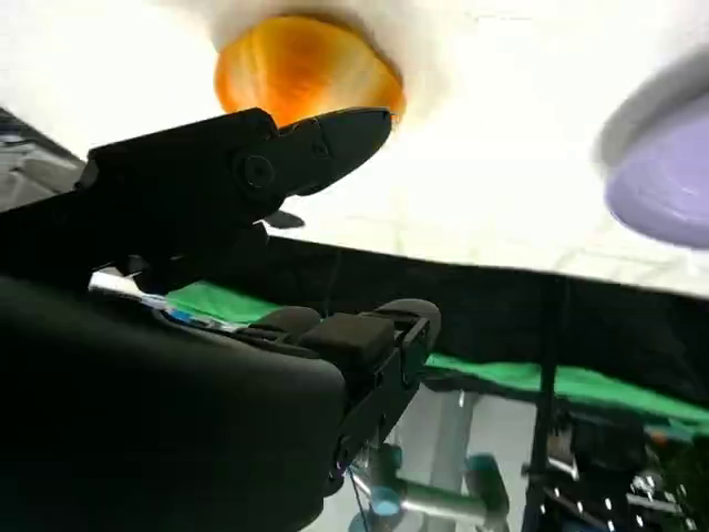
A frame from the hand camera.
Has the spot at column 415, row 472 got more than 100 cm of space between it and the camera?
yes
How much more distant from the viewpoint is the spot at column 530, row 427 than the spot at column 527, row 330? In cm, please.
72.7
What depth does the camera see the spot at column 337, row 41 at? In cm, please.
21.2
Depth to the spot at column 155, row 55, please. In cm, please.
26.3
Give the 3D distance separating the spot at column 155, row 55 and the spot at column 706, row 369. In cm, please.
94.8
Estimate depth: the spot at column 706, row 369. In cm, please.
76.1
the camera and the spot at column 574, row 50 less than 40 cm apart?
yes
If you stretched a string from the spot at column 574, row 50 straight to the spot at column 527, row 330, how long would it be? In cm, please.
71.0
